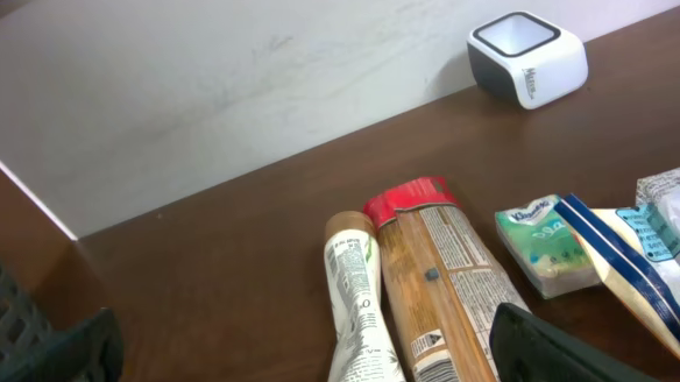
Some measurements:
By how much, and which way, is the cream tube located at (366,377) off to the side of the gripper? Use centimetres. Round it. Leave out the unit. Positive means right.
Answer:
3
Relative to my fingertips, how far to the side is the teal packet? Use centimetres. Round it. Leave out the unit. Use signs: + is right.
Answer:
16
Tell me how much farther the gripper must advance to line up with the teal packet. Use centimetres. Round it. Leave out the unit.
Answer:
16
How far back from the lens is the cream tube located at (366,377)? Use centimetres. Round it. Leave out the unit.
Answer:
22
For the gripper to line up with the cream tube located at (366,377), what vertical move in the gripper's frame is needed? Use centimetres. Round it. Leave out the unit. Count up as positive.
Answer:
-12
